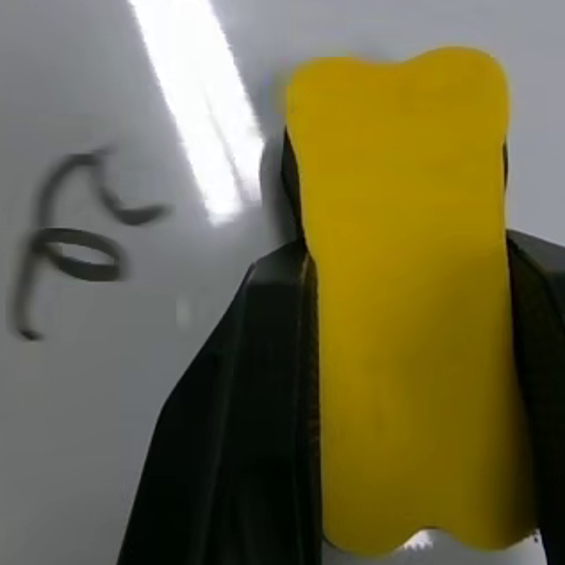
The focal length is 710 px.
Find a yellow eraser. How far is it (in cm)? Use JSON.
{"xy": [405, 291], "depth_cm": 8.7}
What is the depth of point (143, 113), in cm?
11.2
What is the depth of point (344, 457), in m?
0.082
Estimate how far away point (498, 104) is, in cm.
10.0
